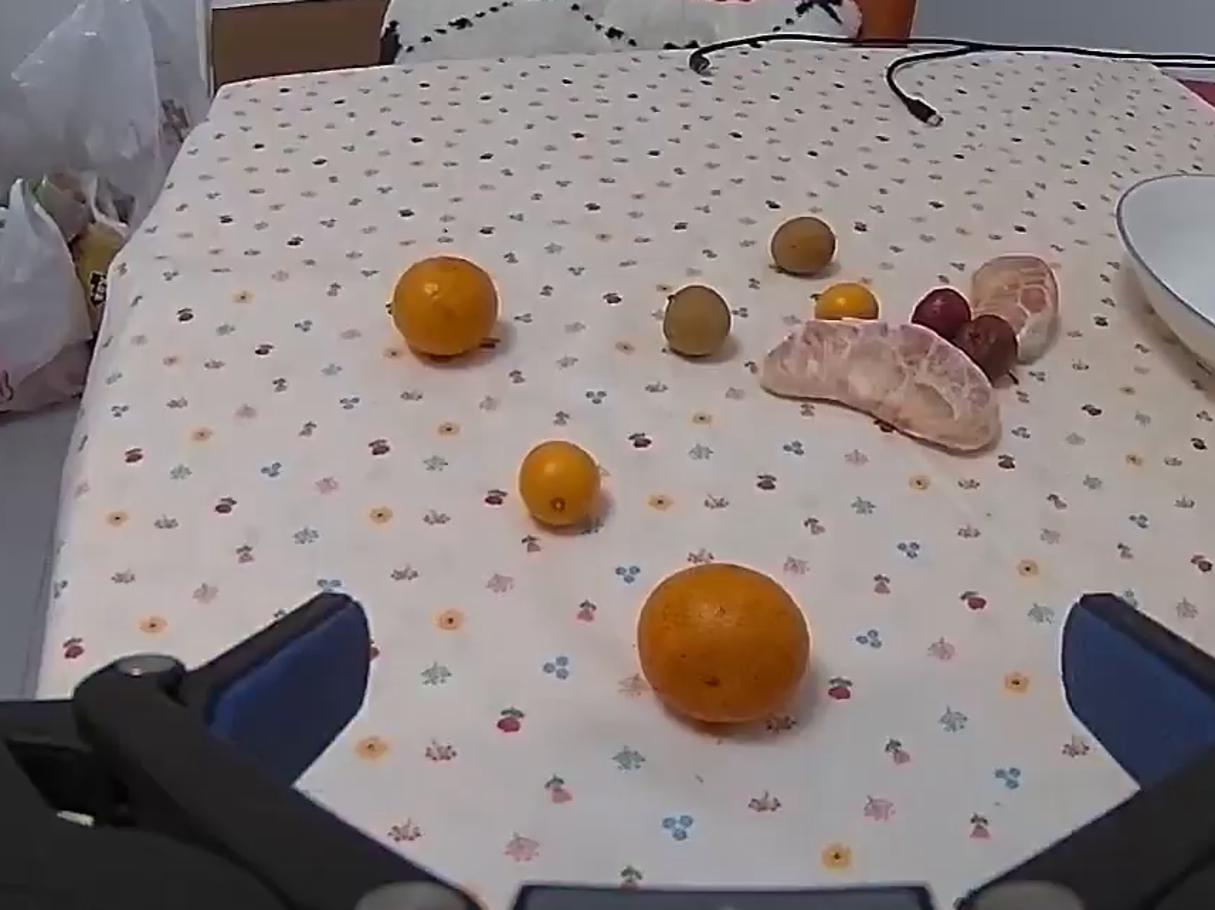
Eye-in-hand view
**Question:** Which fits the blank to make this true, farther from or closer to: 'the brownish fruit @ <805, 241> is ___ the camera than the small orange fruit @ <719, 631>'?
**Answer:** farther from

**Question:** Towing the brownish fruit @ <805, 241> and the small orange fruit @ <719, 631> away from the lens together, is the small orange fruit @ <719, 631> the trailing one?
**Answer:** yes

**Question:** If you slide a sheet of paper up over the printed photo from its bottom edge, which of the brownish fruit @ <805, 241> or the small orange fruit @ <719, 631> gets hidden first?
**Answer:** the small orange fruit

